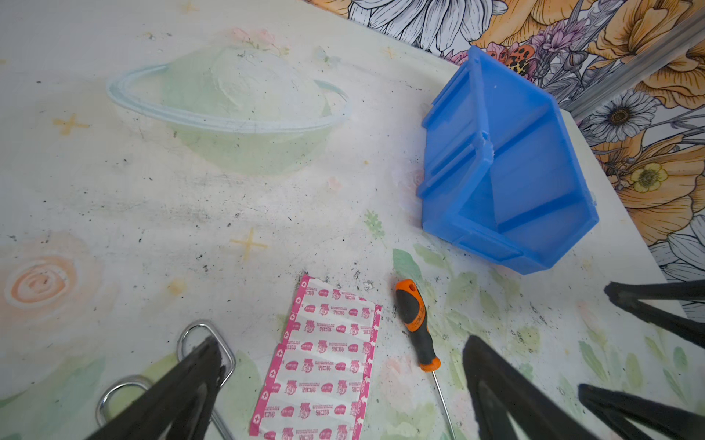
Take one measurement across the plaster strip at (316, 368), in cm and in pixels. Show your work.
Physical span ≈ 8.9 cm
Edge pixels: (274, 353), (369, 387)
Apparent span = √((369 - 274)² + (387 - 353)²) = 101 px
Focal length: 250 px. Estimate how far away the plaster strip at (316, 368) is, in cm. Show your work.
Distance from the camera = focal length × physical span / apparent span = 250 × 8.9 / 101 = 22.0 cm
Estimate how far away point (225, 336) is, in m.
0.202
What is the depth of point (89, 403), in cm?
16.1
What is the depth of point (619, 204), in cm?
56.2
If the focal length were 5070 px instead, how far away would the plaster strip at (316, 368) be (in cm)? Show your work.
Distance from the camera = focal length × physical span / apparent span = 5070 × 8.9 / 101 = 446.8 cm
